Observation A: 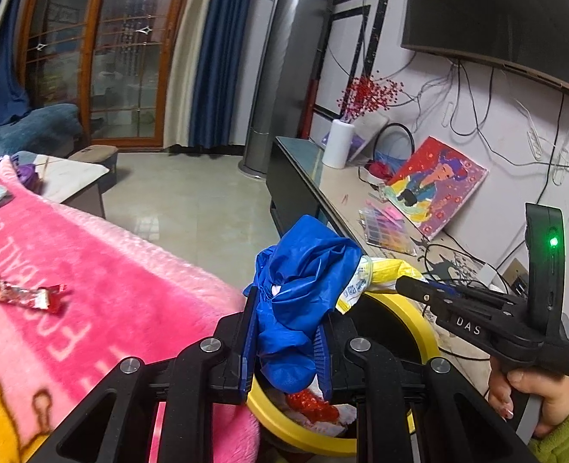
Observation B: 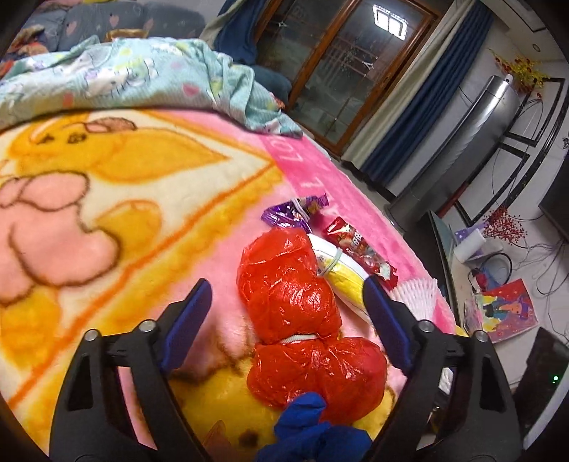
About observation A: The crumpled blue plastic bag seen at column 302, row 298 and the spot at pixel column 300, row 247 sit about 1 inch from each other.
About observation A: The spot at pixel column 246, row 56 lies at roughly 68 inches from the camera.
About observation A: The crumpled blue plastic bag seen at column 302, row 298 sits 4 inches from the camera.
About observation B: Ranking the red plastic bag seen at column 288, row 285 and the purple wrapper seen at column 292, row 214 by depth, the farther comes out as the purple wrapper.
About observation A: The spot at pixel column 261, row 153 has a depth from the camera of 72 inches.
